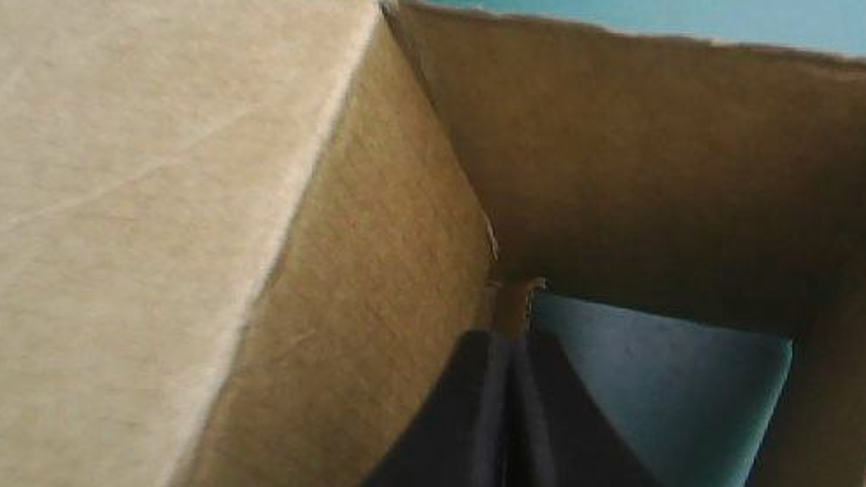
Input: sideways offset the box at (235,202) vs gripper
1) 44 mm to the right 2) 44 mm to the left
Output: 2
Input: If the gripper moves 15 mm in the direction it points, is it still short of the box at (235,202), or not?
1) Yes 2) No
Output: 1
